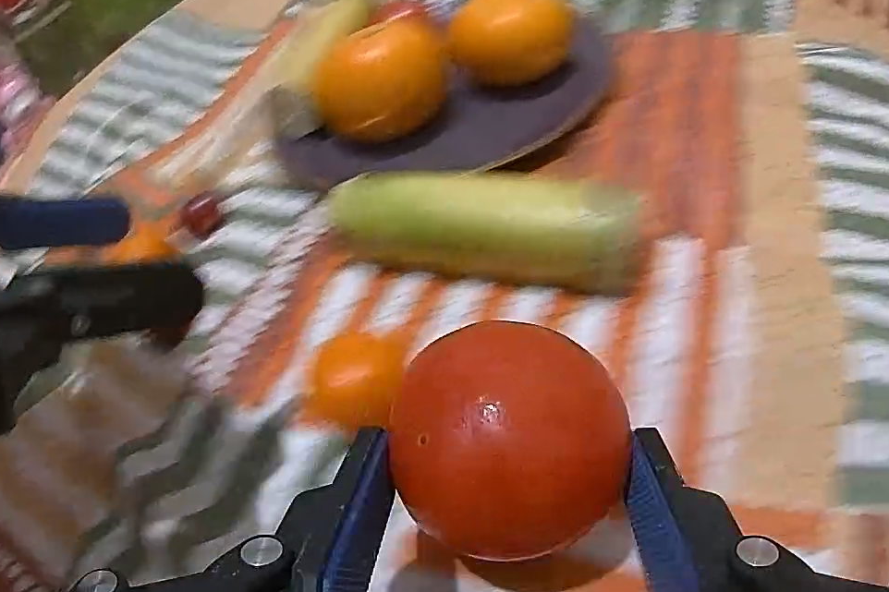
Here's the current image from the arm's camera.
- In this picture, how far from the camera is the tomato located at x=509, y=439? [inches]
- ~3.8 in
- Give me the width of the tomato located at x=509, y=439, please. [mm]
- ~46 mm
